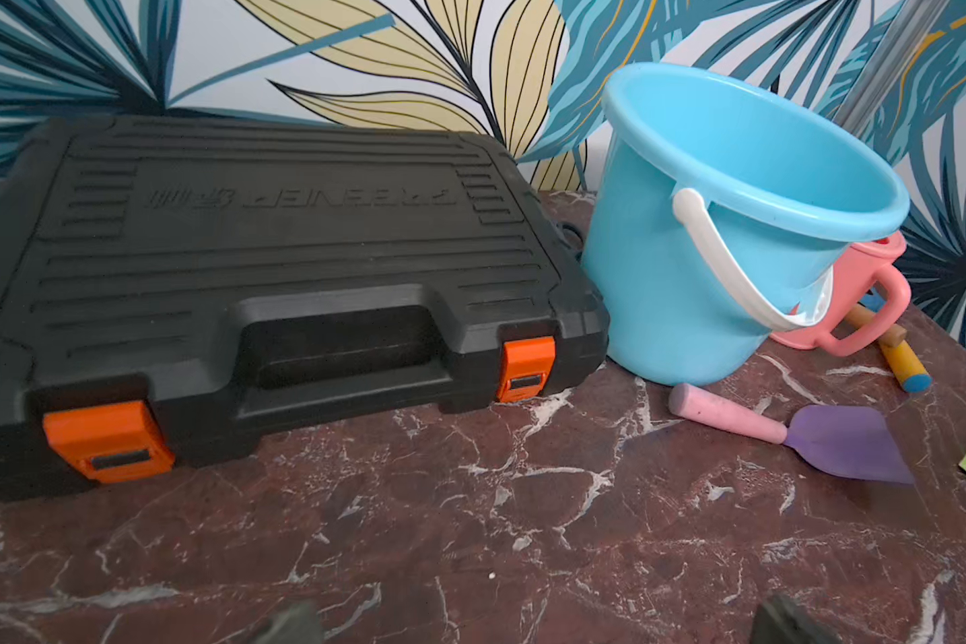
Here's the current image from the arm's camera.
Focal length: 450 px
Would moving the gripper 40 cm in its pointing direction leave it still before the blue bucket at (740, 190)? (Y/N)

N.

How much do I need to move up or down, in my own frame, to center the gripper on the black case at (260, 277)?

According to the wrist camera, the black case sits relative to the claw's center line at 0.6 cm up.

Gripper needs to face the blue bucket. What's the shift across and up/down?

You point straight at the blue bucket after moving 11.1 cm right and 5.4 cm up.

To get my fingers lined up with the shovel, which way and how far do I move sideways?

Lining my fingers up with the shovel takes a sideways move of 26.5 cm right.

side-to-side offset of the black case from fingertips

Relative to the jaws, the side-to-side position of the black case is 16.5 cm left.

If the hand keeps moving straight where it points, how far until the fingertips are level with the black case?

Projected onto the approach axis, the distance from the fingertips to the black case comes to 20.1 cm.

